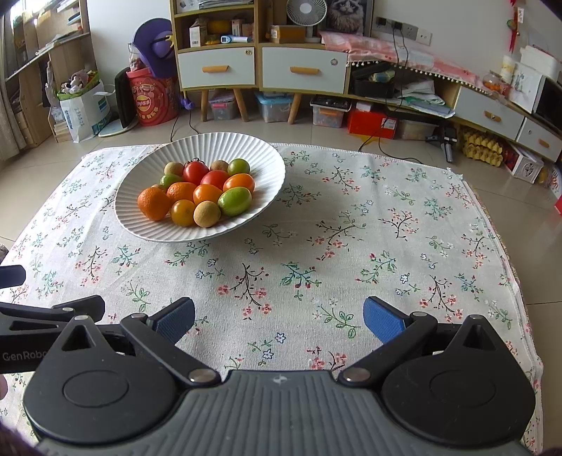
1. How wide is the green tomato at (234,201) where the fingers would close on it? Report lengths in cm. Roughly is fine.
around 3 cm
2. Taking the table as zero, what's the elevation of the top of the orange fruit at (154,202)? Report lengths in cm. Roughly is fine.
around 6 cm
